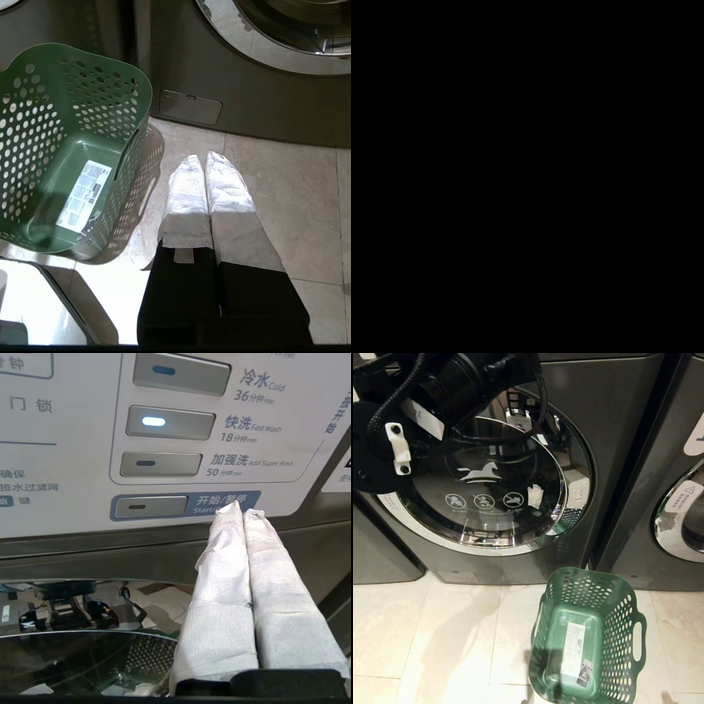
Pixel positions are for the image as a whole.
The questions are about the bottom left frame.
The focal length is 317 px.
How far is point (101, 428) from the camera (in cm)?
9.1
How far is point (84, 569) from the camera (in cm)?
13.6
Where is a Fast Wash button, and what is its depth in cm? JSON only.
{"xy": [170, 423], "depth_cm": 9.9}
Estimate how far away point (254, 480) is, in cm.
13.5
